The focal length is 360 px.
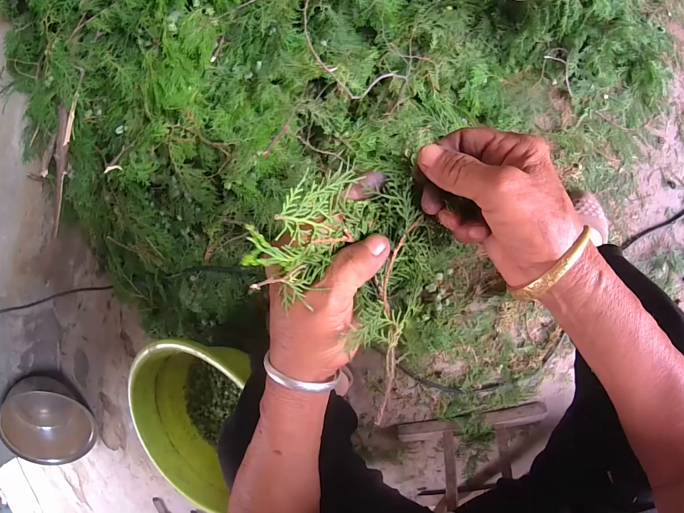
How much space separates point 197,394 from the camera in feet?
2.65

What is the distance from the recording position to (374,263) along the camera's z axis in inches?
8.66

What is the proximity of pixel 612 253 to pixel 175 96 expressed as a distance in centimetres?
63.3

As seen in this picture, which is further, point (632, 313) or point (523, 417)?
point (523, 417)

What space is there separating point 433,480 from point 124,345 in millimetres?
954

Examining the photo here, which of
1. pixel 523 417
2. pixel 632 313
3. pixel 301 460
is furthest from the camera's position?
pixel 523 417

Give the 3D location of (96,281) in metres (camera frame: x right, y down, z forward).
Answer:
(-0.790, 0.068, 0.935)

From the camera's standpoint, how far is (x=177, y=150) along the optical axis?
48.9 centimetres

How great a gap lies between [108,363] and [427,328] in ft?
3.37

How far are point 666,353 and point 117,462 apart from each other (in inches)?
63.59

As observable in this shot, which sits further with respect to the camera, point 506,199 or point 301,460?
point 301,460

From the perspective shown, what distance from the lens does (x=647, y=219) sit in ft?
1.69

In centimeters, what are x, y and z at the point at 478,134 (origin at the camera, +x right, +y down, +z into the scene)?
(8.0, -7.5, 19.5)

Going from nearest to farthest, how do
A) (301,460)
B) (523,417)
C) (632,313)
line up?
(632,313), (301,460), (523,417)

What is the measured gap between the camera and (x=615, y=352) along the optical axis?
156 mm

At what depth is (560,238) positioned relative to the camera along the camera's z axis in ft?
0.51

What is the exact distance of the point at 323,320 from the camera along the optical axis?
205 mm

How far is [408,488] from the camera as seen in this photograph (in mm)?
693

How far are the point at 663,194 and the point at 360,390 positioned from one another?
0.77 m

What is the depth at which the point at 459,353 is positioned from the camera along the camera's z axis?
65.9cm

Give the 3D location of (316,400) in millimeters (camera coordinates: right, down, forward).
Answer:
(-20, 102, 240)

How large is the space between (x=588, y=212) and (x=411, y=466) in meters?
0.65
